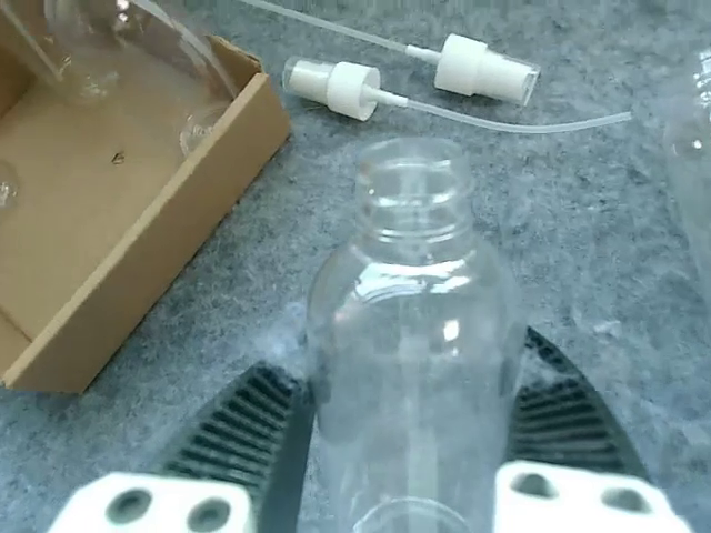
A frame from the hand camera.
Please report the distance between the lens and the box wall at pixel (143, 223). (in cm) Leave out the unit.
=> 18.6
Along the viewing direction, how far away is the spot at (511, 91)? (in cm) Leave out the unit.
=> 21.3
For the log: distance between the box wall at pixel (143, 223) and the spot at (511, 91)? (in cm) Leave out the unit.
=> 15.8
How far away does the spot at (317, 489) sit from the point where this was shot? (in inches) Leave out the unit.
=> 7.3
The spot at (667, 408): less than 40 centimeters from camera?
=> Yes
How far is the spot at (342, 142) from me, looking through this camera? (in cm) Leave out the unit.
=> 23.1
